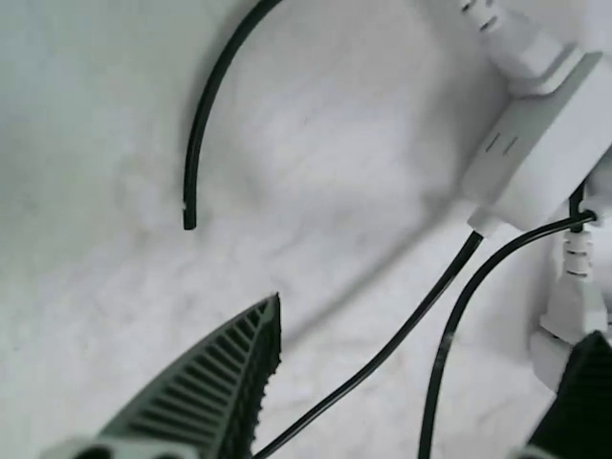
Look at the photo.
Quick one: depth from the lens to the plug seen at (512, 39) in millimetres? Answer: 129 millimeters
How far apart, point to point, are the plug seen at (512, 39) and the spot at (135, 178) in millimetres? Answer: 129 millimeters
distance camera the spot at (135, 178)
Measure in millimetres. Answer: 153 millimeters
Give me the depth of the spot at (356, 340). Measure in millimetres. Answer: 171 millimeters
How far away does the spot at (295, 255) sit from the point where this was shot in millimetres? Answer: 163 millimeters
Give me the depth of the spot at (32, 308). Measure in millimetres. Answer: 156 millimeters
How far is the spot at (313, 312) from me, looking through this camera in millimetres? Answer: 171 millimeters
